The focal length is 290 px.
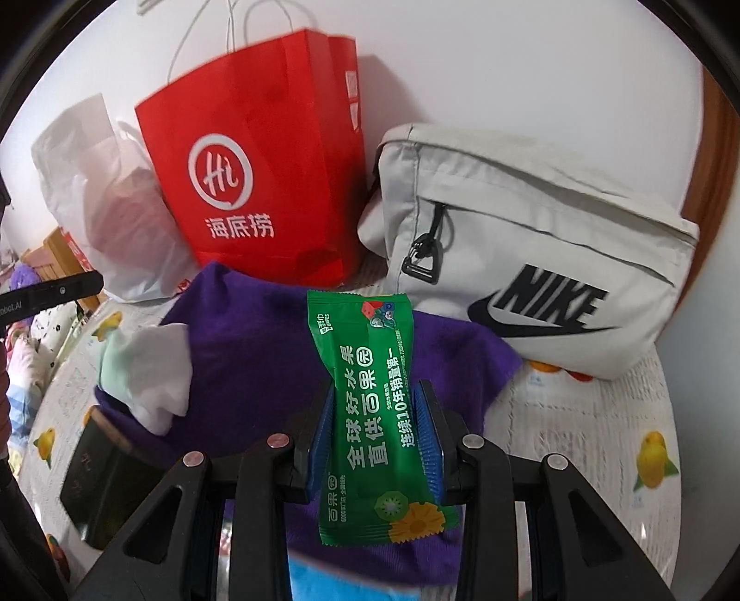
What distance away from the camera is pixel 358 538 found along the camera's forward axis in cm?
7.7

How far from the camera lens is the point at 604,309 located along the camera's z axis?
0.18 meters

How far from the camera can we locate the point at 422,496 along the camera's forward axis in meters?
0.09

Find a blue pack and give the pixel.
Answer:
(331, 585)

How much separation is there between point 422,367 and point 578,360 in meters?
0.15

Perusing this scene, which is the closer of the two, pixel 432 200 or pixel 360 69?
pixel 432 200

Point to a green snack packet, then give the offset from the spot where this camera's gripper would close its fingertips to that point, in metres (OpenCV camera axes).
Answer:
(374, 416), offset (-0.002, 0.004, -0.022)

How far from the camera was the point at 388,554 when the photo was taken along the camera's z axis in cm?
12.9

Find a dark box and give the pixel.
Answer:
(99, 481)

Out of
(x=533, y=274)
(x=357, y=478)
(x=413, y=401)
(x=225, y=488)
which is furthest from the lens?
(x=533, y=274)

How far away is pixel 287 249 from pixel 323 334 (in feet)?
0.60

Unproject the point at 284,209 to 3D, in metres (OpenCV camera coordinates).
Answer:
(-0.087, -0.099, 0.247)

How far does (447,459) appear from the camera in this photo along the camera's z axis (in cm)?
7.0

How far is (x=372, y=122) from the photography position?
0.902ft

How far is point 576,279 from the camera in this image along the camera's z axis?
179 mm

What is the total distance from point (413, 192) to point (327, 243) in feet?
0.33

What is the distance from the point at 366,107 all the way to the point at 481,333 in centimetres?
27.3

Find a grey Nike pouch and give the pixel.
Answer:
(532,250)

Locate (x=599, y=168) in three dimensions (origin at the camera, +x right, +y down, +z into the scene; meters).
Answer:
(0.211, -0.138, 0.180)

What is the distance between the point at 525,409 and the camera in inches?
8.43

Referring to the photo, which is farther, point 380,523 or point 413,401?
point 413,401

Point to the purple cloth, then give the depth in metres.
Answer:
[258, 342], 0.274 metres
